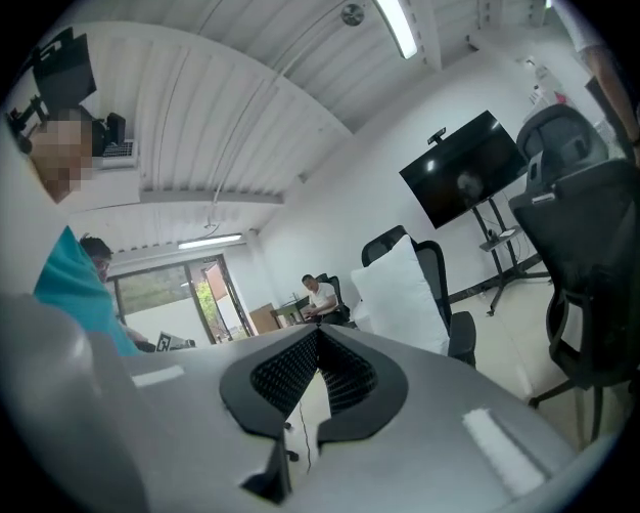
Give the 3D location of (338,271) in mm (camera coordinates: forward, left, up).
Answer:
(2541, -314, -255)

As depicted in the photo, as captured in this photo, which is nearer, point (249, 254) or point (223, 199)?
point (223, 199)

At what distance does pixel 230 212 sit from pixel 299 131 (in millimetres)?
1963

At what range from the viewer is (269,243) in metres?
3.596

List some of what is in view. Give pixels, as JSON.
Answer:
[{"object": "cushion", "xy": [404, 295]}]

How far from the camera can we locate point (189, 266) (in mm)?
3032

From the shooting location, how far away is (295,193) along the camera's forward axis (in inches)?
112.84

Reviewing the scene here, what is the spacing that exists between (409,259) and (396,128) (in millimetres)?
2102

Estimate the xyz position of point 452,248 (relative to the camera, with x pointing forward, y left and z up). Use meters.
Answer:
(1.519, -1.591, 0.094)

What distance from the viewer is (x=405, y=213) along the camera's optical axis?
179.3cm

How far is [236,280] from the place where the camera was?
3.463 m

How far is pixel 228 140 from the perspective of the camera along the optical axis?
4.609 feet

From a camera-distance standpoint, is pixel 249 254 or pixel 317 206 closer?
pixel 317 206

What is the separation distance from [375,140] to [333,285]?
2186 mm

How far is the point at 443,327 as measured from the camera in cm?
53.7

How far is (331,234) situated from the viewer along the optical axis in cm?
252.4

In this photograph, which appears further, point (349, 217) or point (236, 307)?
point (236, 307)

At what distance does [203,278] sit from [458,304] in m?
4.832
